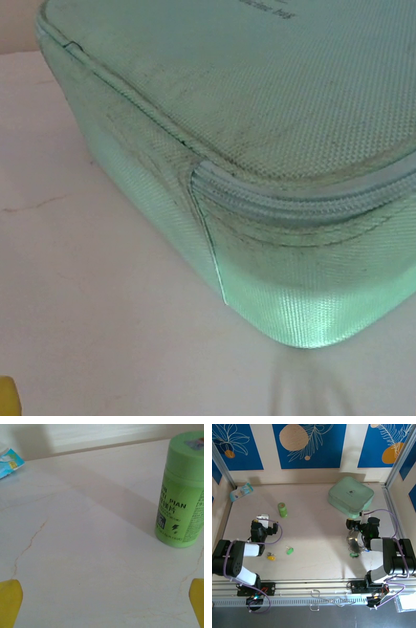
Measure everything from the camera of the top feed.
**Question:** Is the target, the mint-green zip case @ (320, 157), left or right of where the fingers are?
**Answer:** right

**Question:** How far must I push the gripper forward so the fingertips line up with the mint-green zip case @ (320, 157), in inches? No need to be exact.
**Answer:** 2

